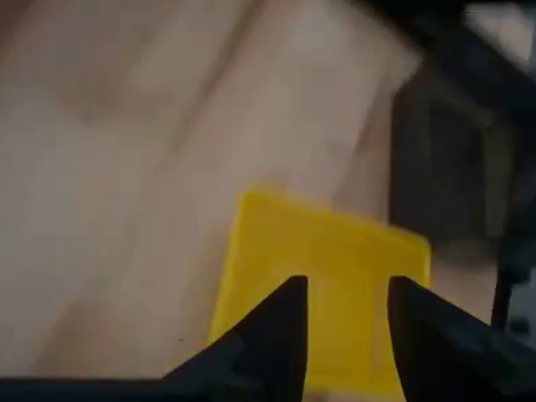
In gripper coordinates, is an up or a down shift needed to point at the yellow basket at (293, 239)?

It's down.

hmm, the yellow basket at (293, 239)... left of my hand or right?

Easy: left.

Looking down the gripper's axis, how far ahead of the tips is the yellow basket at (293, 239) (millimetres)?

Around 181 millimetres to go.

